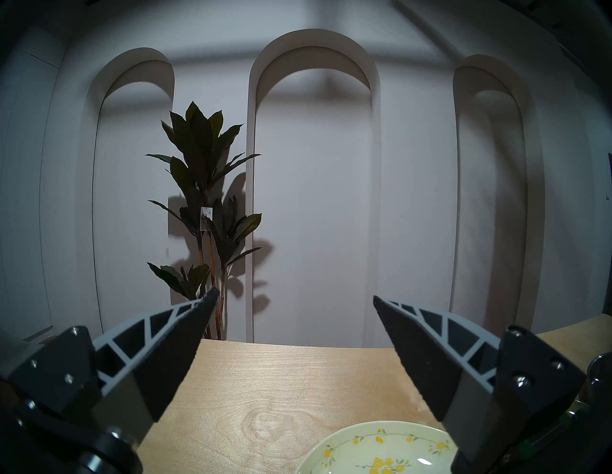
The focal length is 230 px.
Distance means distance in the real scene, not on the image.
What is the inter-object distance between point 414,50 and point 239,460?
6.378 ft

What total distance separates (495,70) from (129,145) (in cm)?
278.2

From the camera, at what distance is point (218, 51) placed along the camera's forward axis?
50.52 inches

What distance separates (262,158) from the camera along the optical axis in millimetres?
1531

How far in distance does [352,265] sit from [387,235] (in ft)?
1.07

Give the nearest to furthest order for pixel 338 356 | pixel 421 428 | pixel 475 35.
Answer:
pixel 421 428, pixel 338 356, pixel 475 35

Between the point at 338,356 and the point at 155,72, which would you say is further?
the point at 155,72

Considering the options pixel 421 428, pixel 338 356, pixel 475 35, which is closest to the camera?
pixel 421 428

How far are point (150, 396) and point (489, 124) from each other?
7.245 feet

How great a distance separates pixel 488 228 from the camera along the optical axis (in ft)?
5.04

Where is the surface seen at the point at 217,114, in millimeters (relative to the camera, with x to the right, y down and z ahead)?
(-380, -548, 1000)

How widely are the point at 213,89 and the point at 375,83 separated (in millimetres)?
1002

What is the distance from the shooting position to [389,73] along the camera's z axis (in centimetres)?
129.3

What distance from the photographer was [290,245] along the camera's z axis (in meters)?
1.57

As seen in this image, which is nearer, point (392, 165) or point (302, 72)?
point (392, 165)

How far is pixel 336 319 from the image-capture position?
5.225 feet

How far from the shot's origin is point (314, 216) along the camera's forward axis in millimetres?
1547

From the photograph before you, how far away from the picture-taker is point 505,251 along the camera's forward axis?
60.81 inches

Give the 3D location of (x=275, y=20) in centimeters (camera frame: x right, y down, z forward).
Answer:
(-16.0, -136.2, 126.8)

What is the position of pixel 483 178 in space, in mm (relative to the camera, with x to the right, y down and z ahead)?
(1320, -412, 1512)

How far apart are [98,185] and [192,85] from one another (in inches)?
40.78

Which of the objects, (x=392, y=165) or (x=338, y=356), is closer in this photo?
(x=338, y=356)

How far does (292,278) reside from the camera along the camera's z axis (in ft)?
5.19
